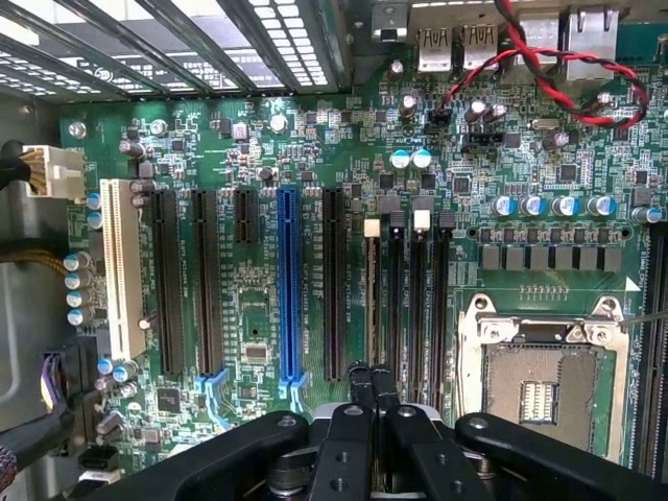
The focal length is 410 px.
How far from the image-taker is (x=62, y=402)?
170 millimetres

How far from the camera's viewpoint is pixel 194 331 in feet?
0.668

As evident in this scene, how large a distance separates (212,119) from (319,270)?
88mm

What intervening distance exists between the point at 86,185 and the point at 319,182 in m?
0.116

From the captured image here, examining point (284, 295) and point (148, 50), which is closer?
point (148, 50)

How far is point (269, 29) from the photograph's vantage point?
0.118 meters

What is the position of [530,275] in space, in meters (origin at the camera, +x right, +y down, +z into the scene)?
(0.090, 0.009, 0.186)

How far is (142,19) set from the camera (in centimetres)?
11.5

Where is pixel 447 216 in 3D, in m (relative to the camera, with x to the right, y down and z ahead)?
(0.047, -0.016, 0.169)

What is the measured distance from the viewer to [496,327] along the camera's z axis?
0.605 ft

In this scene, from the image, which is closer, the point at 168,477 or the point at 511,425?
the point at 168,477

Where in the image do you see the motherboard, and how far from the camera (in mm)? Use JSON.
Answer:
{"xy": [262, 325], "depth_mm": 202}

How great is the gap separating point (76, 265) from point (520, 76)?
21.8cm

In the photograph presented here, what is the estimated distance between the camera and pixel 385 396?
4.96 inches

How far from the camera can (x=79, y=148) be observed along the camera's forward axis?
0.655ft

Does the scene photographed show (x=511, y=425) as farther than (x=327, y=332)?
No

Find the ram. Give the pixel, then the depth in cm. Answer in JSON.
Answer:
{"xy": [373, 303], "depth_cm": 19.1}

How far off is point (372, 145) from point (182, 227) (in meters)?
0.099

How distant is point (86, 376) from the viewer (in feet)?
0.664
